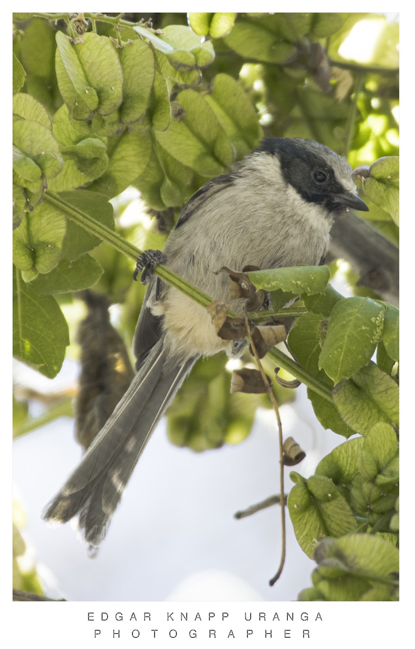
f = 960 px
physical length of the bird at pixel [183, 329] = 121 mm
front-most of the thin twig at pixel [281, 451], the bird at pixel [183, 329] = the thin twig
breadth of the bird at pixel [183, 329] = 35 mm
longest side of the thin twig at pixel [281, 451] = 55 mm
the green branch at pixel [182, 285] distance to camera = 193 mm
